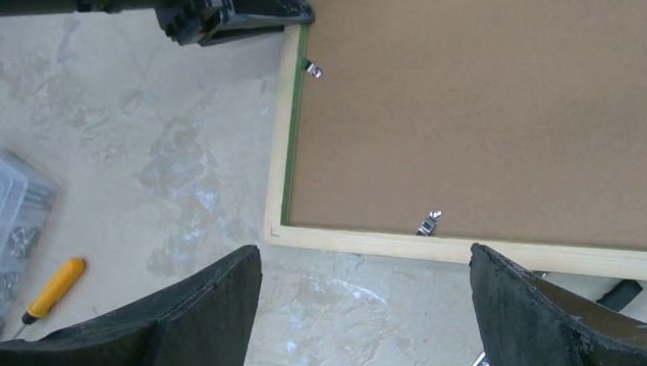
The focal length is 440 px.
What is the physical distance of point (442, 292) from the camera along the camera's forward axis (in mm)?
283

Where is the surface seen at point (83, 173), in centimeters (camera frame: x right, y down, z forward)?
(-24.8, -1.0, 48.4)

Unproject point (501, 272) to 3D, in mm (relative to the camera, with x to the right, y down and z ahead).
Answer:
(46, 23, 109)

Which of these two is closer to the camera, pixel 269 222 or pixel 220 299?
pixel 220 299

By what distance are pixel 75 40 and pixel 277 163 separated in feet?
1.10

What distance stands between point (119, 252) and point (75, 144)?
141mm

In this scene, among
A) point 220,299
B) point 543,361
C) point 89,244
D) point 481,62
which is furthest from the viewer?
point 89,244

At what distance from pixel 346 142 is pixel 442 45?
0.322 ft

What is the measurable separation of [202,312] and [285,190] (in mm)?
246

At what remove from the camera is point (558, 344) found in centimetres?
7.4

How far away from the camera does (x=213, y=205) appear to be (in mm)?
390

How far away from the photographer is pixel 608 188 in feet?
0.80

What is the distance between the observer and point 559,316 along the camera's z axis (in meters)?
0.08

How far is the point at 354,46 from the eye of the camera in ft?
1.12

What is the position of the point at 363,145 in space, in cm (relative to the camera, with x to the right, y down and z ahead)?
(3.0, -2.8, 32.6)

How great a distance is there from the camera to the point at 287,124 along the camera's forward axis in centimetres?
35.0

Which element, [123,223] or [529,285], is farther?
[123,223]

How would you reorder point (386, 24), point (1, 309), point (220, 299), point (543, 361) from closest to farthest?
1. point (543, 361)
2. point (220, 299)
3. point (386, 24)
4. point (1, 309)

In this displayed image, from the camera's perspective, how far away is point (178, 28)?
316mm

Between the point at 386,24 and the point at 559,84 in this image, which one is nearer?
the point at 559,84

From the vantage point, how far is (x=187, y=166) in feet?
1.35

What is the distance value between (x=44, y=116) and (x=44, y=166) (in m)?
0.06

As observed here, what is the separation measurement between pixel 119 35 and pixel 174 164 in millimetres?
174
